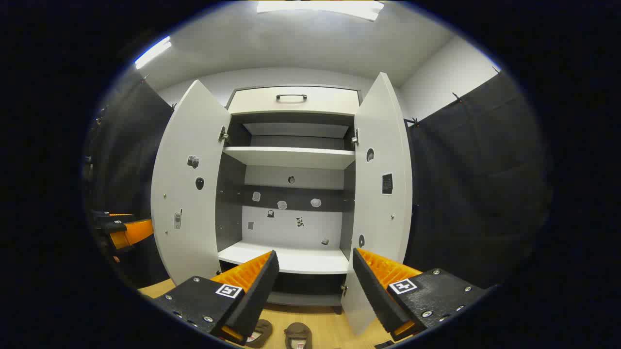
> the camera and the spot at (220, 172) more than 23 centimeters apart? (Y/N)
Y
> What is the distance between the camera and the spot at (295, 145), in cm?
around 76.7 centimeters
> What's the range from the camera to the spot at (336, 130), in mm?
around 676 millimeters
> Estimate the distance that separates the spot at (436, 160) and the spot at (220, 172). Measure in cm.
around 119.9 centimeters
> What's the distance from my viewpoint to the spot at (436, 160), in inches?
around 30.3 inches
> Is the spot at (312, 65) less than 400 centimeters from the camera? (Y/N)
Y
